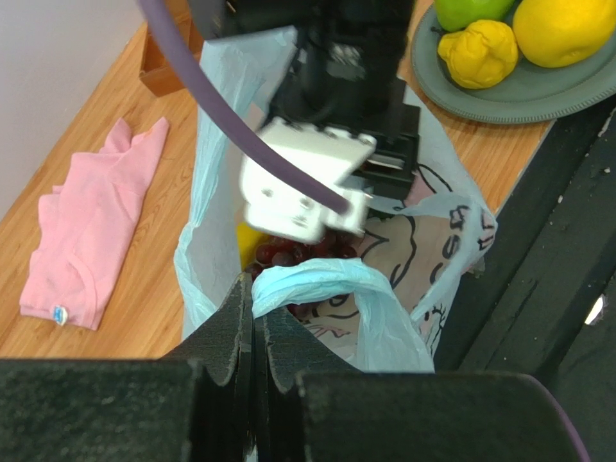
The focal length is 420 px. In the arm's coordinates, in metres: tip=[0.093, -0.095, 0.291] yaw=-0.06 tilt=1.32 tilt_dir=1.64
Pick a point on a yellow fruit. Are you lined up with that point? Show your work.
Yellow fruit: pixel (563, 27)
Going straight down, the gripper lands at: (393, 368)
Error right in the picture ≈ 0.186 m
Error up in the picture ≈ 0.261 m
Picture right, in the arm's axes = (cos(yaw), sin(yaw)) = (cos(-0.06), sin(-0.06)) = (0.998, -0.060)
Picture up, in the arm's axes = (-sin(yaw), cos(yaw)) = (0.060, 0.998)
Move = error right × picture right + error up × picture up = 0.186 × (0.998, -0.060) + 0.261 × (0.060, 0.998) = (0.201, 0.249) m
Target = tip + move = (0.093, -0.095) + (0.201, 0.249) = (0.294, 0.154) m
Length of the move = √(0.201² + 0.249²) = 0.320 m
Lined up (within 0.02 m)? 0.320 ≥ 0.02, so no
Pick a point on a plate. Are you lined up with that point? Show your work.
Plate: pixel (543, 94)
Going straight down, the gripper lands at: (393, 368)
Error right in the picture ≈ 0.175 m
Error up in the picture ≈ 0.246 m
Picture right, in the arm's axes = (cos(yaw), sin(yaw)) = (cos(-0.06), sin(-0.06)) = (0.998, -0.060)
Picture up, in the arm's axes = (-sin(yaw), cos(yaw)) = (0.060, 0.998)
Move = error right × picture right + error up × picture up = 0.175 × (0.998, -0.060) + 0.246 × (0.060, 0.998) = (0.189, 0.235) m
Target = tip + move = (0.093, -0.095) + (0.189, 0.235) = (0.282, 0.140) m
Length of the move = √(0.189² + 0.235²) = 0.302 m
Lined up (within 0.02 m)? 0.302 ≥ 0.02, so no
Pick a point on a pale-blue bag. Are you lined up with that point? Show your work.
Pale-blue bag: pixel (243, 61)
Going straight down, the gripper lands at: (393, 368)
Error right in the picture ≈ -0.027 m
Error up in the picture ≈ 0.157 m
Picture right, in the arm's axes = (cos(yaw), sin(yaw)) = (cos(-0.06), sin(-0.06)) = (0.998, -0.060)
Picture up, in the arm's axes = (-sin(yaw), cos(yaw)) = (0.060, 0.998)
Move = error right × picture right + error up × picture up = -0.027 × (0.998, -0.060) + 0.157 × (0.060, 0.998) = (-0.018, 0.158) m
Target = tip + move = (0.093, -0.095) + (-0.018, 0.158) = (0.075, 0.063) m
Length of the move = √((-0.018)² + 0.158²) = 0.159 m
Lined up (within 0.02 m)? 0.159 ≥ 0.02, so no
